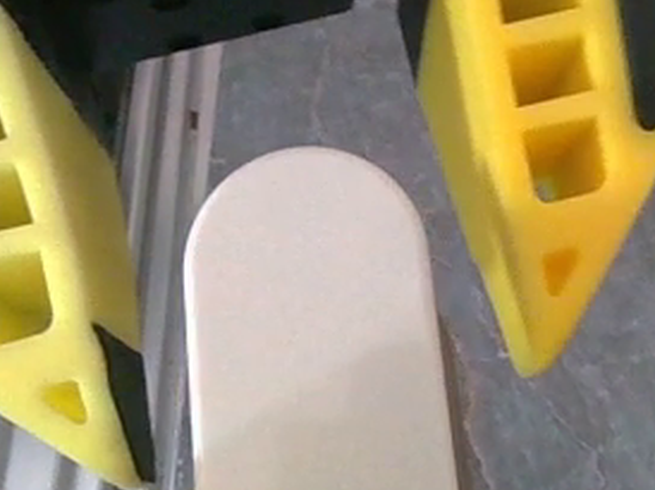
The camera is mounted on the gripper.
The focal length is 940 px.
The camera sees point (321,137) at a depth of seventeen inches.
Point (445,271) is at a depth of fifteen inches.
The photo places point (17,328) at a depth of five inches.
The depth of point (582,92) is five inches.
For point (65,170) versus point (302,182), closer to the camera is point (302,182).
The estimated depth of point (92,405) from the camera is five inches.
